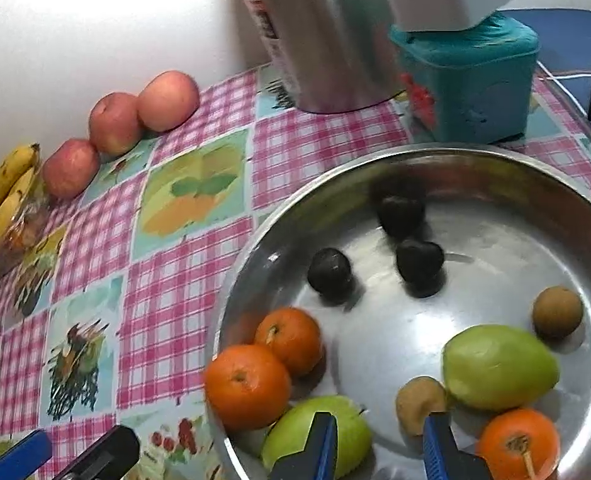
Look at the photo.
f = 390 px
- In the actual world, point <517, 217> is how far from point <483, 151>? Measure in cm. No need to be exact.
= 4
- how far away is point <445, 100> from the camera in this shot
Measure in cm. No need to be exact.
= 22
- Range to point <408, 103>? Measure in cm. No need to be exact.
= 31
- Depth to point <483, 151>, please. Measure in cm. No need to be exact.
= 20
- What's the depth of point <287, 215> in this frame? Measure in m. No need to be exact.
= 0.23
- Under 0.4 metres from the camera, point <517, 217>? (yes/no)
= Yes.
